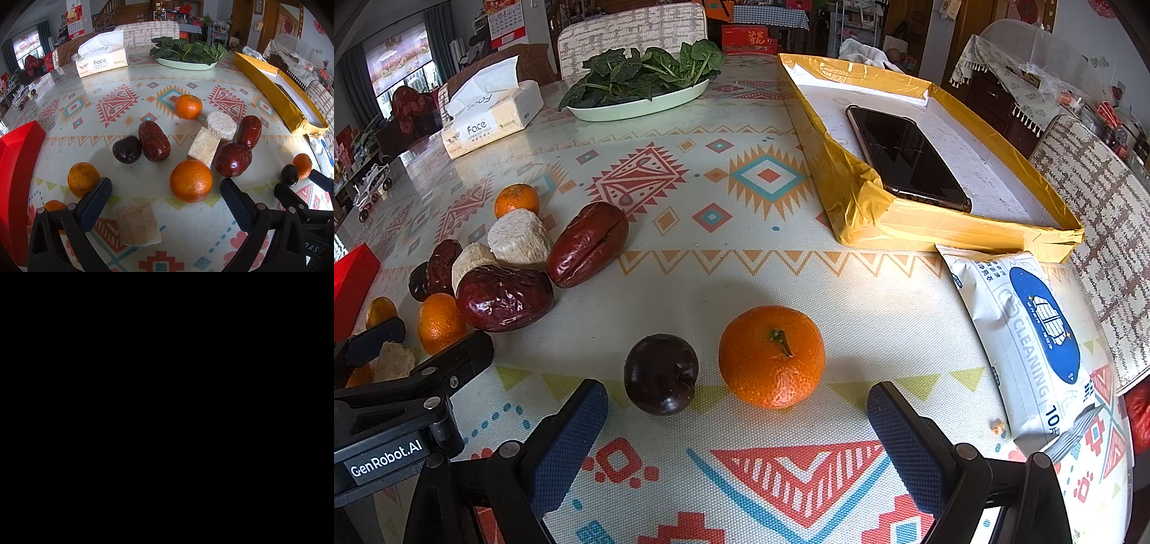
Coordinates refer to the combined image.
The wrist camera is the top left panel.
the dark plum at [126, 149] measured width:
2.7 cm
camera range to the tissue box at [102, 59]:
24.0 cm
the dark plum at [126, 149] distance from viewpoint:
10.9 cm
